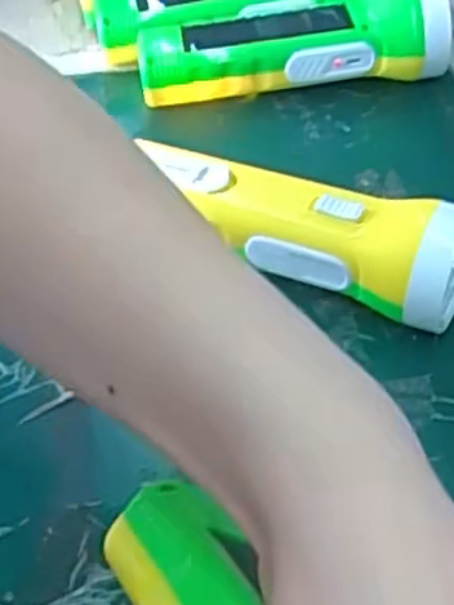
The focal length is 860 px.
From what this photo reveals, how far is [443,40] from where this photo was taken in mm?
475

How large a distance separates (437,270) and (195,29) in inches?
8.61

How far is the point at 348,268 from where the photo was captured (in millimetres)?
353

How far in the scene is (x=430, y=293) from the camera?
0.346 m

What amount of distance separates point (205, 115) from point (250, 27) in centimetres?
5.3

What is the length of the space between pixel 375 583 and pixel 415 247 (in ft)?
0.686

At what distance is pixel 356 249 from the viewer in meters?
0.351

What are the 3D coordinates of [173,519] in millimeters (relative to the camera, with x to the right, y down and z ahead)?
(-15, 60, 237)

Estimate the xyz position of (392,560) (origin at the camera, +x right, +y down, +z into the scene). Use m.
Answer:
(0.031, 0.048, 0.157)

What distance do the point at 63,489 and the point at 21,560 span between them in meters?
0.031

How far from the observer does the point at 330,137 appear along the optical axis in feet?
1.526

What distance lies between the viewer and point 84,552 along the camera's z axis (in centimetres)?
30.3

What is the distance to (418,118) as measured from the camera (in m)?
0.464

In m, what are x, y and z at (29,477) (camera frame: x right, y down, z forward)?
(-0.076, 0.067, 0.327)

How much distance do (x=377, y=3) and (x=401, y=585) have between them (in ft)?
1.287

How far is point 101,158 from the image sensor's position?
0.213m

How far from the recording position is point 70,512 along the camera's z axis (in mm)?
315
